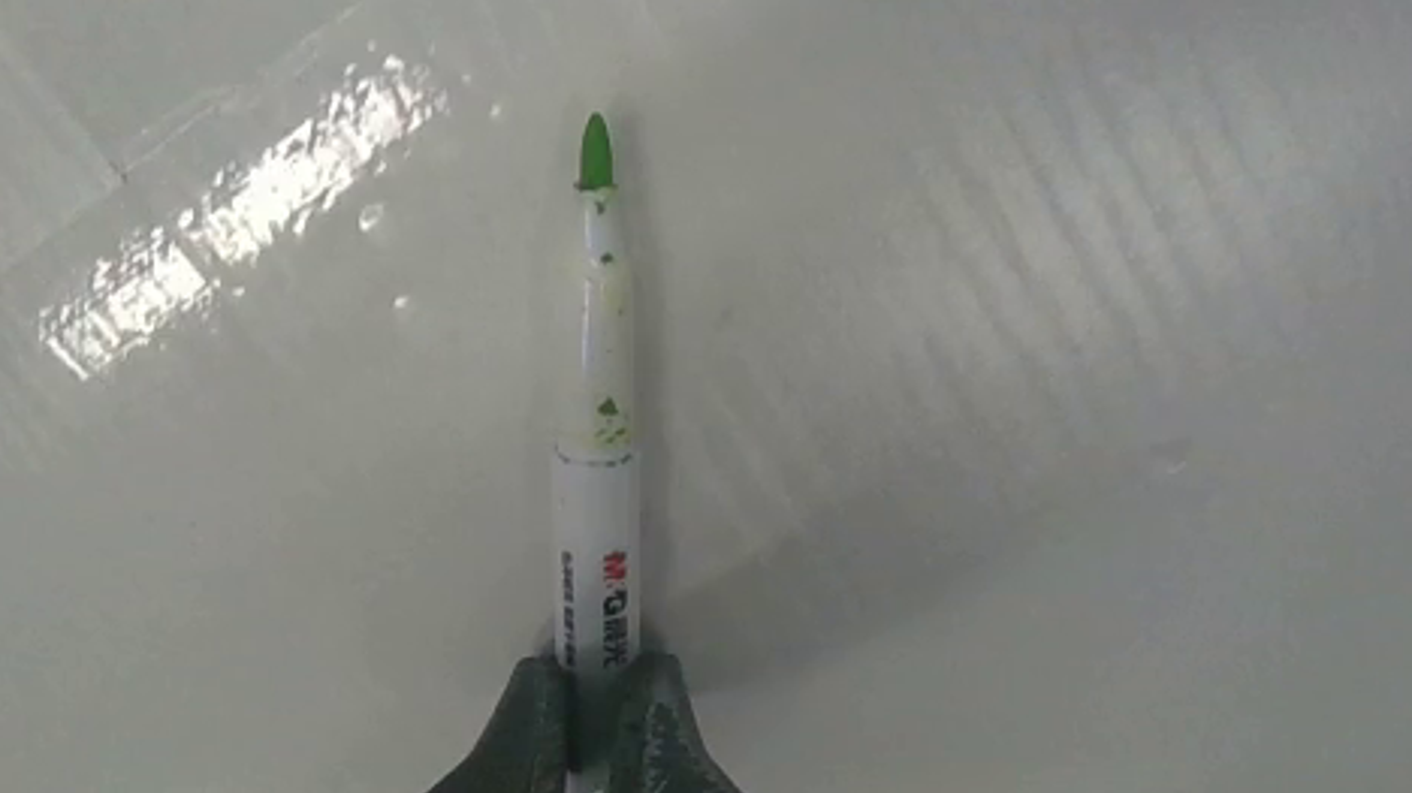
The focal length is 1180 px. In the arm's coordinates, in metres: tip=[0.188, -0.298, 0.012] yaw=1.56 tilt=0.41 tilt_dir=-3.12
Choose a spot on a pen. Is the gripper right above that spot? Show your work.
Pen: at (598, 480)
Spot straight below the gripper: (605, 675)
Gap right in the picture ≈ 0.001 m
Gap up in the picture ≈ 0.030 m
Picture right, in the arm's axes = (cos(yaw), sin(yaw)) = (cos(1.56), sin(1.56)) = (0.011, 1.000)
Picture up, in the arm's axes = (-sin(yaw), cos(yaw)) = (-1.000, 0.011)
Move = gap right * picture right + gap up * picture up = 0.001 * (0.011, 1.000) + 0.030 * (-1.000, 0.011) = (-0.030, 0.001) m
New position = tip + move = (0.188, -0.298) + (-0.030, 0.001) = (0.158, -0.297) m
Length of the move = sqrt((-0.030)^2 + 0.001^2) = 0.030 m
Lined up (within 0.02 m)? 0.030 >= 0.02, so no
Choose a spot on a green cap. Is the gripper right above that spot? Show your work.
Green cap: at (598, 155)
Spot straight below the gripper: (605, 675)
Gap right in the picture ≈ 0.000 m
Gap up in the picture ≈ 0.065 m
Picture right, in the arm's axes = (cos(yaw), sin(yaw)) = (cos(1.56), sin(1.56)) = (0.011, 1.000)
Picture up, in the arm's axes = (-sin(yaw), cos(yaw)) = (-1.000, 0.011)
Move = gap right * picture right + gap up * picture up = 0.000 * (0.011, 1.000) + 0.065 * (-1.000, 0.011) = (-0.065, 0.001) m
New position = tip + move = (0.188, -0.298) + (-0.065, 0.001) = (0.123, -0.297) m
Length of the move = sqrt((-0.065)^2 + 0.001^2) = 0.065 m
Lined up (within 0.02 m)? 0.065 >= 0.02, so no
